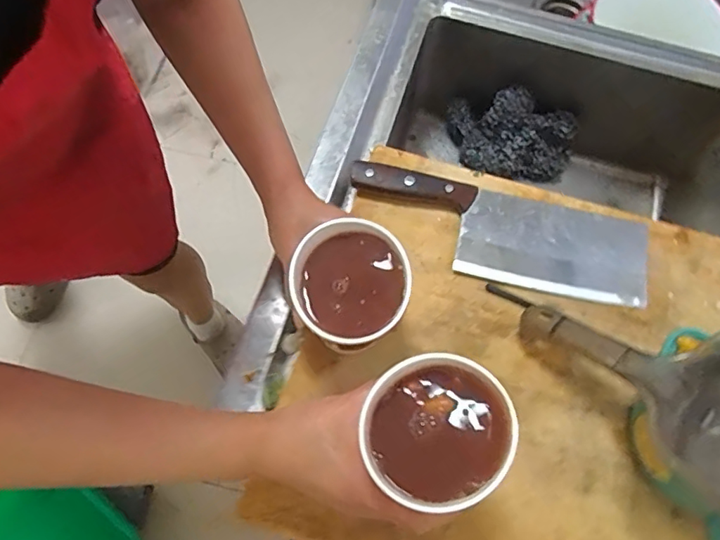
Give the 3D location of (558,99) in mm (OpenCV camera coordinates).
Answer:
(275, -236, 736)

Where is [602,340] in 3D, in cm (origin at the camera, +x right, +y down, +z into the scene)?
(19.7, 5.8, 43.4)

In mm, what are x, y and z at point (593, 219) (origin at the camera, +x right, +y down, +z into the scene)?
(237, -51, 542)

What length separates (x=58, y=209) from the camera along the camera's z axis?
676 millimetres

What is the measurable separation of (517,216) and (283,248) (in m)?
0.248

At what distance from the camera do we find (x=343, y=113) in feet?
1.970

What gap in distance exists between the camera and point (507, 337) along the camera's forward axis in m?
0.497

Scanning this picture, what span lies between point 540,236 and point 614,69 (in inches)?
11.39

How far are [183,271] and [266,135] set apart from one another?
0.593 meters

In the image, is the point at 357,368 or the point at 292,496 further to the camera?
the point at 357,368

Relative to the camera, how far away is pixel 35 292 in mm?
1231

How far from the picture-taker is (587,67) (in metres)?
0.678

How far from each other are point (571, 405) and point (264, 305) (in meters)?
0.296

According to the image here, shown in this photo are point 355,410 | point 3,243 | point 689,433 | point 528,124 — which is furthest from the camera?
point 528,124

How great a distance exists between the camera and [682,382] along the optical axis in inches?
15.96

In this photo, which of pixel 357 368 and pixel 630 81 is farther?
pixel 630 81

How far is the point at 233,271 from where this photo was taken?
144.6cm

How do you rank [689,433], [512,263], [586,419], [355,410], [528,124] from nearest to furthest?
1. [355,410]
2. [689,433]
3. [586,419]
4. [512,263]
5. [528,124]

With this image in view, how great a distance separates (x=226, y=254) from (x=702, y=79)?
1.129 meters

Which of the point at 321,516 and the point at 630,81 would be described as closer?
the point at 321,516

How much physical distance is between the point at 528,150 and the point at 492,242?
0.311m

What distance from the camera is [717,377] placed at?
437mm

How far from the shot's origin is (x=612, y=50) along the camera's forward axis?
655 mm
